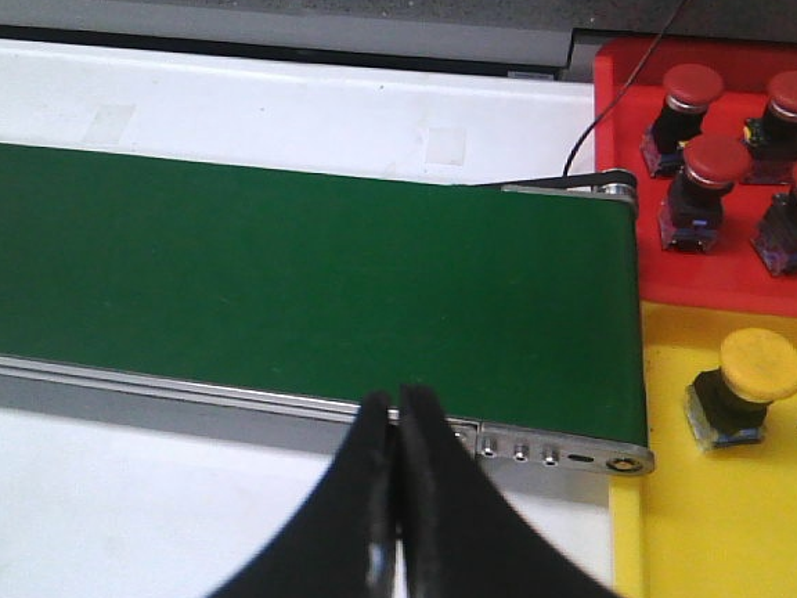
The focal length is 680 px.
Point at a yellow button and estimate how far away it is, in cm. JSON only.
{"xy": [763, 368], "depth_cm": 32.2}
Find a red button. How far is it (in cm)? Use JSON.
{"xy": [695, 85], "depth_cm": 44.4}
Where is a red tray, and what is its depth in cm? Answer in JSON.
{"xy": [729, 278], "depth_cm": 44.2}
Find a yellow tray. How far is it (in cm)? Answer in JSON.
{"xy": [732, 525], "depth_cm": 35.3}
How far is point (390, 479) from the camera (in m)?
0.088
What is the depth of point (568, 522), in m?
0.359
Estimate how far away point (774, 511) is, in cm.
35.6
